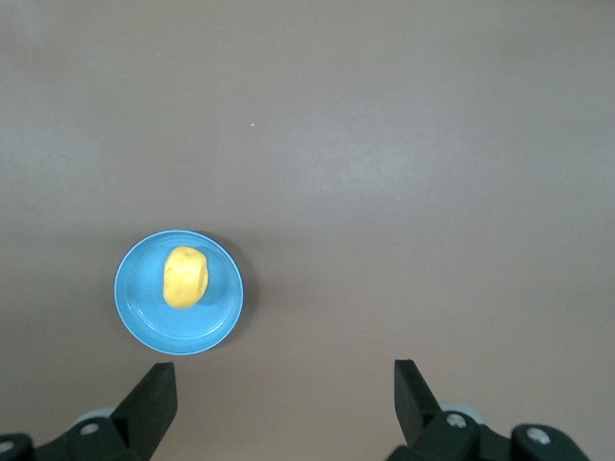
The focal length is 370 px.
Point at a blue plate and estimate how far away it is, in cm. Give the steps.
Location: (178, 331)
Opposite edges: (133, 247), (224, 337)
Span in the image = sqrt((224 - 133)**2 + (337 - 247)**2) = 128 px
Actual span ~ 19.7 cm
Distance from the camera = focal length * actual span / span in the image = 370 * 19.7 / 128 = 56.9 cm
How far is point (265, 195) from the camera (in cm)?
58.2
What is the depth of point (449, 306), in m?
0.610
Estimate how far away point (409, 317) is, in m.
0.610
